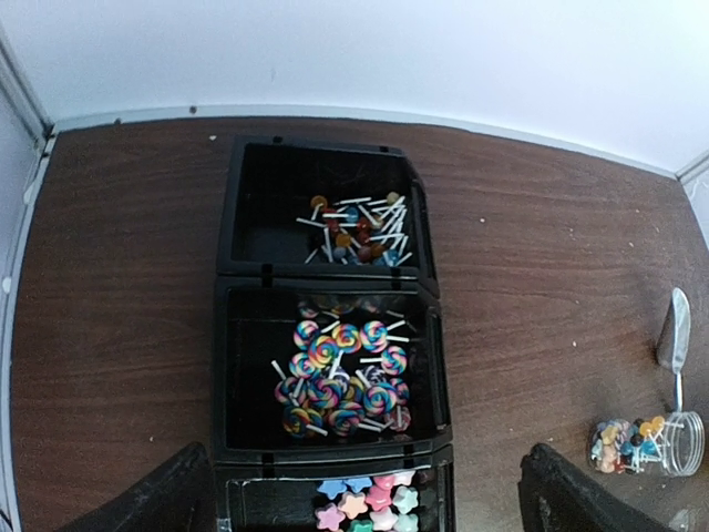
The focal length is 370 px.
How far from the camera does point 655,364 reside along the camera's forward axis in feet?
1.323

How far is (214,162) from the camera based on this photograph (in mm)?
350

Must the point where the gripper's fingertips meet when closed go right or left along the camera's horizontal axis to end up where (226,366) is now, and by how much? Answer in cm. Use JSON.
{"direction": "left", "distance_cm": 8.7}

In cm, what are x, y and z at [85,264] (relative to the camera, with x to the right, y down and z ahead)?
(-26.1, -1.2, 28.3)

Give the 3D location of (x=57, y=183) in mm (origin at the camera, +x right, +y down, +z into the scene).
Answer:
(-331, -101, 299)

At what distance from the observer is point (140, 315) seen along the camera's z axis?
11.13 inches

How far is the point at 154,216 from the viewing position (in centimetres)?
31.6

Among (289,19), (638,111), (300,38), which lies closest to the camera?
(289,19)

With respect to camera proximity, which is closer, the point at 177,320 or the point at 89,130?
the point at 177,320

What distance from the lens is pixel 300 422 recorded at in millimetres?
266

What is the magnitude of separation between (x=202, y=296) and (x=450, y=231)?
0.255 metres

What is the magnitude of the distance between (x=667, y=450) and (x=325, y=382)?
347 millimetres

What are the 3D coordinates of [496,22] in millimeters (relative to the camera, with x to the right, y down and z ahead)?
(142, -273, 319)

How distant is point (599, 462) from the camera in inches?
12.56

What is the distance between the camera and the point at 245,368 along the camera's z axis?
0.287 m

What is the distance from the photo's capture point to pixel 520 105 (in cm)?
44.1

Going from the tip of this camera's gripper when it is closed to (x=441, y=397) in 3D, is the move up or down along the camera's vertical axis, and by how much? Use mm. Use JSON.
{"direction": "down", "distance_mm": 43}

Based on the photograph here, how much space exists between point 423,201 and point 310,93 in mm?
193

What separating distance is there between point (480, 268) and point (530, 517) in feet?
1.035

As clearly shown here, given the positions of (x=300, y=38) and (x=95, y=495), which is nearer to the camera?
(x=95, y=495)

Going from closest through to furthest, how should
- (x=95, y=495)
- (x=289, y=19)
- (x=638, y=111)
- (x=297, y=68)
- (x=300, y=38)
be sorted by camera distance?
(x=95, y=495)
(x=289, y=19)
(x=300, y=38)
(x=297, y=68)
(x=638, y=111)

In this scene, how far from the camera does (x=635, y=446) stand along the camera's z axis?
0.915 feet

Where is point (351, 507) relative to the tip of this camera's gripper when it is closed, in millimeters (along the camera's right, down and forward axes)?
(-11, 129, 164)

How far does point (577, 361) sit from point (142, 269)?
46.1cm

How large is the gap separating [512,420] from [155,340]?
1.107 ft

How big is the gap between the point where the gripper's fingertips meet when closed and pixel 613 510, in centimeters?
6.3

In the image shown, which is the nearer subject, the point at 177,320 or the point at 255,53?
the point at 177,320
